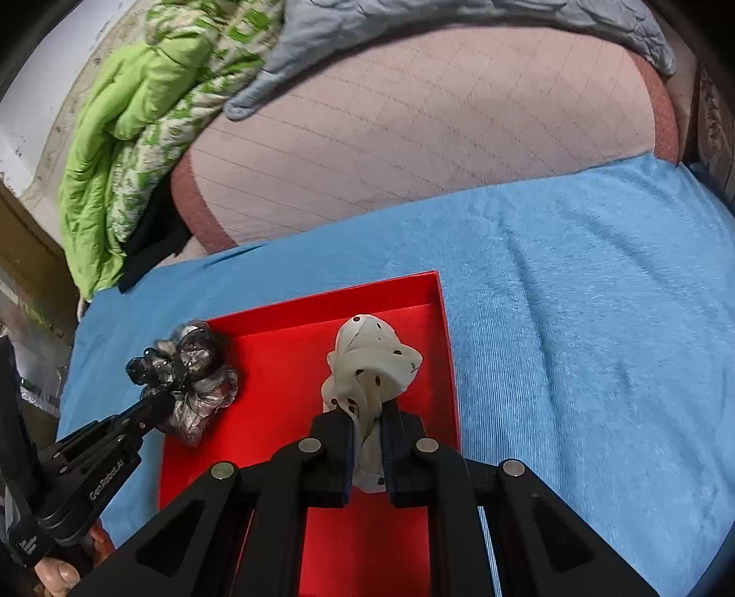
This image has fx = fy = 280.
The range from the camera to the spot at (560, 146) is 21.6 cm.
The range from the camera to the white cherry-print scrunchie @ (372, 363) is 9.5 cm.
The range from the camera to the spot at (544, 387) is 14.6 cm.
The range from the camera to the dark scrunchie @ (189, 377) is 17.9 cm.
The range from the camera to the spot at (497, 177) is 26.5 cm.
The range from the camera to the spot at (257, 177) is 29.1 cm.
